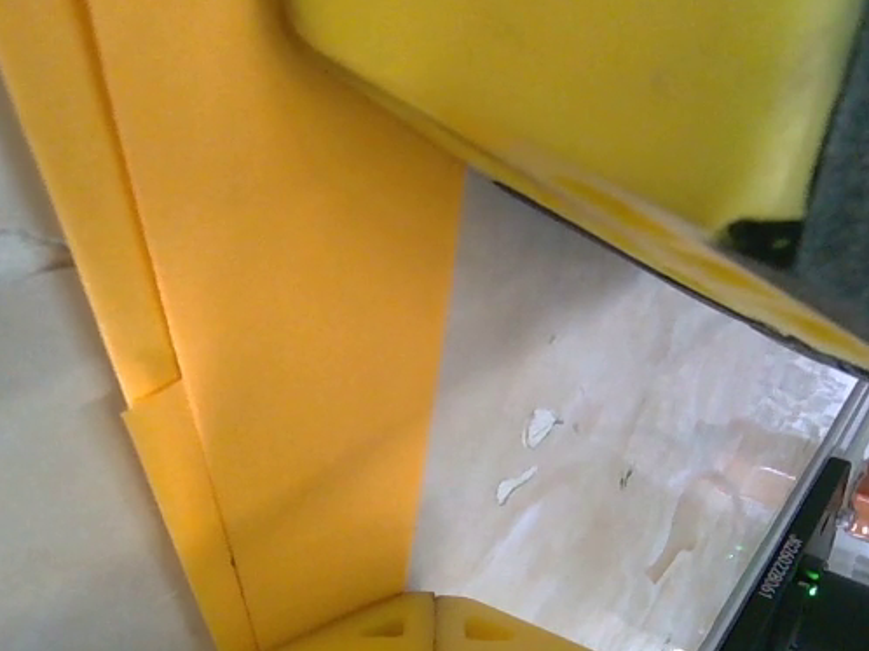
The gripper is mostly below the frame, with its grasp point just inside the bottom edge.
sideways + vertical offset from gripper axis to the orange-yellow folded paper sheet @ column 301, row 306
Answer in centimetres. Format: JSON Use signs: + is right and up.
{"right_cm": -1.3, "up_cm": 4.9}
Give the depth of the orange-yellow folded paper sheet @ column 301, row 306 relative to the camera. Answer in centimetres. Format: JSON
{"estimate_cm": 6.7}
